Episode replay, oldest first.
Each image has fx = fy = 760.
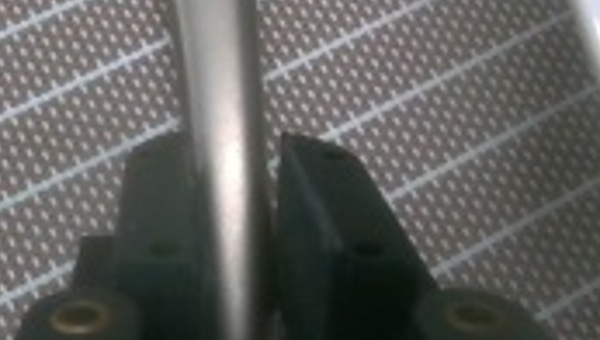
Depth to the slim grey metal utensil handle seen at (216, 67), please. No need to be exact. 10 cm
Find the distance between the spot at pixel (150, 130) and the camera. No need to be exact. 10 cm
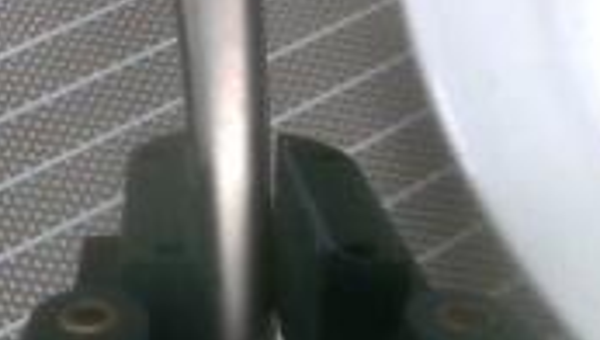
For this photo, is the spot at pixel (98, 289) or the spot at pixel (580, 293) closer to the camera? the spot at pixel (98, 289)
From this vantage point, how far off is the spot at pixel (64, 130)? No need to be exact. 14 cm
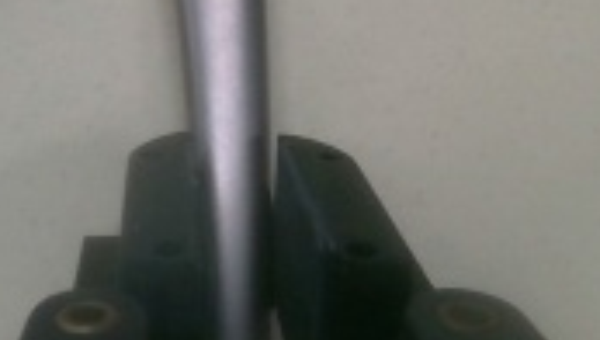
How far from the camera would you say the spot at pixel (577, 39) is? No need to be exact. 14 cm
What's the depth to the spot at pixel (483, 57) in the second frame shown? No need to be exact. 13 cm
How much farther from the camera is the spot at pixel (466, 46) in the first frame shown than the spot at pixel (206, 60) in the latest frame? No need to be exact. 3 cm
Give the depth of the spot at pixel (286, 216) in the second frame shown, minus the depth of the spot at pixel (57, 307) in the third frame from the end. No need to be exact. 2 cm
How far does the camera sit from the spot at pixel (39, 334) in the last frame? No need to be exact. 6 cm
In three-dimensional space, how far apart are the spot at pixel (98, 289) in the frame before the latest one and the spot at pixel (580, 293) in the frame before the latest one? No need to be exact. 8 cm
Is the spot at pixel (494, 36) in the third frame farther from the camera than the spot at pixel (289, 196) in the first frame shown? yes
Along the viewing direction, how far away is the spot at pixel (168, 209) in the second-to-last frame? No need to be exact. 8 cm
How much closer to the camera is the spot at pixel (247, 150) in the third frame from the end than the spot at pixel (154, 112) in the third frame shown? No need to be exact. 2 cm
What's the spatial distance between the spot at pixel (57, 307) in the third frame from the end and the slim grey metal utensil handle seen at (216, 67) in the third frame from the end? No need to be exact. 4 cm
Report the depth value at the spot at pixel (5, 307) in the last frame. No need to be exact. 11 cm
